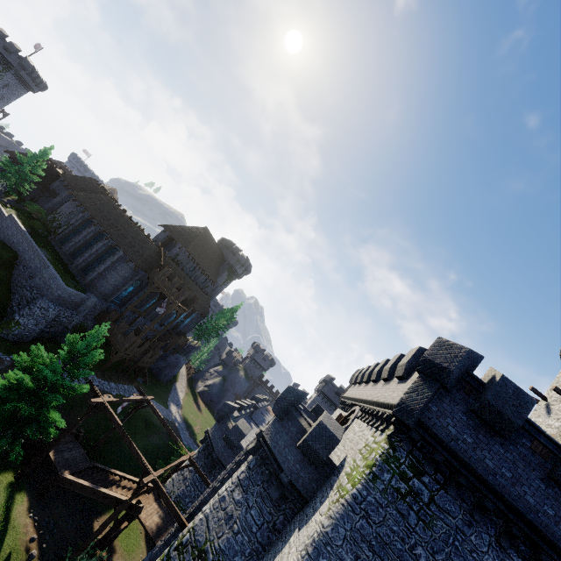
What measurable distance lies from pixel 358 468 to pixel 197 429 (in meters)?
45.7

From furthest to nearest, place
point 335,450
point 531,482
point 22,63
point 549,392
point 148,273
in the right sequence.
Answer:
point 22,63
point 148,273
point 549,392
point 335,450
point 531,482

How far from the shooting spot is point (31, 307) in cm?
2720

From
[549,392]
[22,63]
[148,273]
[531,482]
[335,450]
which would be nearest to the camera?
[531,482]

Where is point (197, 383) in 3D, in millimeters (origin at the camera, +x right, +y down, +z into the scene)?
(-19564, 24326, 66250)

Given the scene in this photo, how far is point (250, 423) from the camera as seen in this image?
3650 cm

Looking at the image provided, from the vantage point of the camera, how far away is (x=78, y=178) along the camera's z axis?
44.9 metres

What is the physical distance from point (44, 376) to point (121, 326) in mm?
18622

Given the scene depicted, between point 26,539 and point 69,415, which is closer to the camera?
point 26,539

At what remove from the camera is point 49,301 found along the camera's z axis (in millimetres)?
28219

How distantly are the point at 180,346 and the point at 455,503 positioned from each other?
49161 millimetres

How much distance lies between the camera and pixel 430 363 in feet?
38.0

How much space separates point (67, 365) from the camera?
1723 centimetres

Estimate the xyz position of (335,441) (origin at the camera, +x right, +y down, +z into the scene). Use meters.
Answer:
(2.74, 8.04, 14.02)

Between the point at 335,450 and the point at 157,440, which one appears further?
the point at 157,440

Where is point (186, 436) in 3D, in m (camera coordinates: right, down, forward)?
(-14.69, 24.39, 43.72)

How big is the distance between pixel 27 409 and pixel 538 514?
2307cm

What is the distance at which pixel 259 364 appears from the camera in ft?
240

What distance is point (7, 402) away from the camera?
1538 cm

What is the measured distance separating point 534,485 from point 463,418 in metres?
2.81

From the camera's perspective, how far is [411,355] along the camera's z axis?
1432cm

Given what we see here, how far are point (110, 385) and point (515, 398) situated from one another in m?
36.1

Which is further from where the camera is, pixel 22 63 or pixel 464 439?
pixel 22 63
